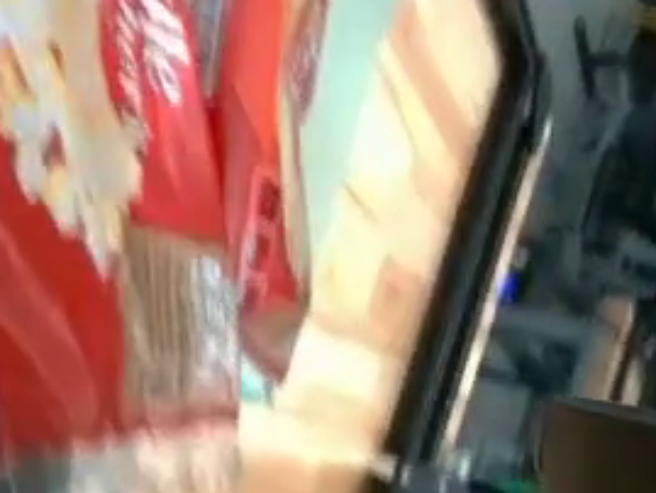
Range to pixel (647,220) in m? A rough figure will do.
3.31 metres

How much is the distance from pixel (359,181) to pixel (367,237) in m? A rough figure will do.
0.04 metres

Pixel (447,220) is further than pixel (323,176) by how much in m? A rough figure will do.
0.17 metres

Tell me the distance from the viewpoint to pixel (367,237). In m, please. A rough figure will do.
0.44 metres

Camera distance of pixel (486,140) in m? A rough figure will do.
0.57 metres

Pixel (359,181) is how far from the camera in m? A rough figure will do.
0.42 metres

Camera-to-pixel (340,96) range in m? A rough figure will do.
0.38 metres

